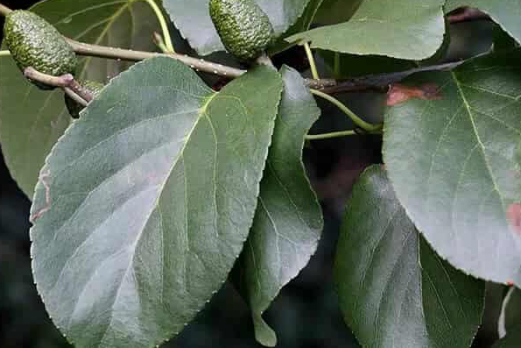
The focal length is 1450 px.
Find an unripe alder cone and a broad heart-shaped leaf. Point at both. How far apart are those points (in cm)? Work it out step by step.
Unripe alder cone: pixel (38, 45), depth ≈ 38.6 cm
Broad heart-shaped leaf: pixel (490, 164), depth ≈ 36.6 cm
Offset across the image ≈ 12.1 cm
Depth offset = 38.6 − 36.6 = 2.0 cm
Distance = √(offset across the image² + depth offset²) = √(12.1² + 2.0²) = 12.3 cm
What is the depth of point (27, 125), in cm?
46.0
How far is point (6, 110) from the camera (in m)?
0.461
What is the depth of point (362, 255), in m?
0.395
